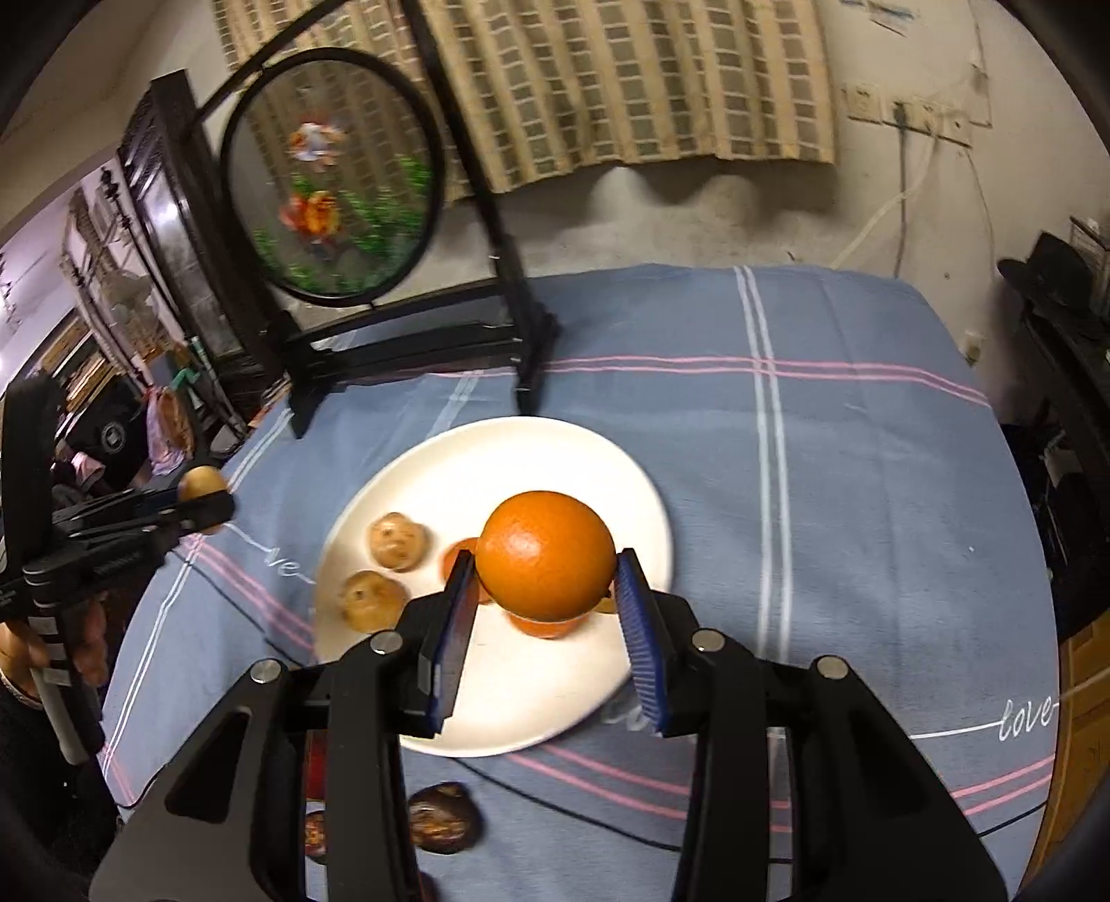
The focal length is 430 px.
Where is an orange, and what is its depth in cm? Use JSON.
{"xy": [547, 564], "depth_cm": 10.3}
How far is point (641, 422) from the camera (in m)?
0.338
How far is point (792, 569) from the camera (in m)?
0.218
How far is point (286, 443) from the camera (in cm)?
49.8
